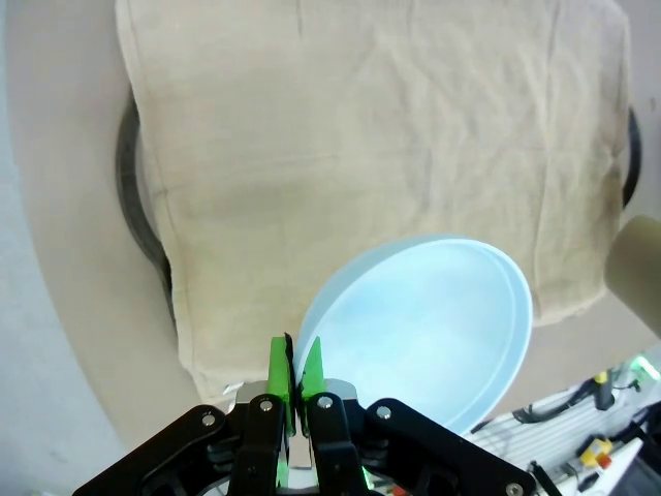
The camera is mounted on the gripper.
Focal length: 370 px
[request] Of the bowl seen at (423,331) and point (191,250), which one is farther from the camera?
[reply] Point (191,250)
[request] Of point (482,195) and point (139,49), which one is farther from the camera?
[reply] Point (482,195)
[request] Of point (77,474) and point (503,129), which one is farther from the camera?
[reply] Point (77,474)
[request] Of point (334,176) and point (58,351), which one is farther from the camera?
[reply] Point (58,351)
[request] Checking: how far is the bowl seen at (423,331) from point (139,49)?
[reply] 228 mm
